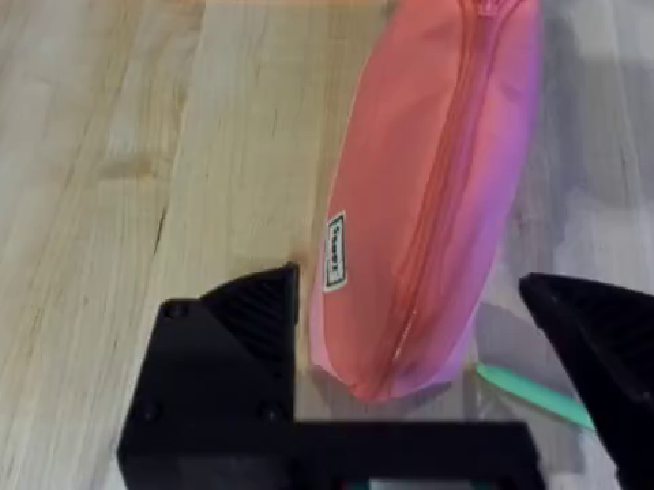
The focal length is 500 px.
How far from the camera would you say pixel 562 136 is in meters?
0.318

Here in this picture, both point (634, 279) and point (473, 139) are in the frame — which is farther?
point (634, 279)

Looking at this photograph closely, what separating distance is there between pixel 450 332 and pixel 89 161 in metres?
0.243

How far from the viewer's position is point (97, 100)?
329 millimetres

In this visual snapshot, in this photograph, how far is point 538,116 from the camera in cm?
32.3

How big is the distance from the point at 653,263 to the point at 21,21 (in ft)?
1.473

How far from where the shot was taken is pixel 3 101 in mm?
329

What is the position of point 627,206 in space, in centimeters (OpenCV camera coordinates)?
(17.5, -2.3, 30.0)

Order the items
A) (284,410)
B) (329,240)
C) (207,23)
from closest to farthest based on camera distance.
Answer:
(284,410), (329,240), (207,23)

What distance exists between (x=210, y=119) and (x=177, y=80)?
4.0 centimetres

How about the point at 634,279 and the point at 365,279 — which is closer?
the point at 365,279

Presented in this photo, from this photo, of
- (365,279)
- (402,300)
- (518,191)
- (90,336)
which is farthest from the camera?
(518,191)

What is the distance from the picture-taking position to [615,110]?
32.5 centimetres

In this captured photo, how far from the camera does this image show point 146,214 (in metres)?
0.296

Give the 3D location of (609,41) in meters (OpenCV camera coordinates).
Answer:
(0.190, -0.137, 0.347)

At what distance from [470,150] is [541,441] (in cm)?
15.2

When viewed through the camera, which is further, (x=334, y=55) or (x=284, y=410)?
(x=334, y=55)

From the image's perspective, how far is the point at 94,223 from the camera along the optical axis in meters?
0.294

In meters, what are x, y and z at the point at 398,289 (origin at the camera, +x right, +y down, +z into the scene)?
(0.028, 0.018, 0.198)

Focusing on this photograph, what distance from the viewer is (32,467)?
0.243m

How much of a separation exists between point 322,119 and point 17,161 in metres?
0.199

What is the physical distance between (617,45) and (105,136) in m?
0.346

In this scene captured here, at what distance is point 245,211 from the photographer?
0.297 metres
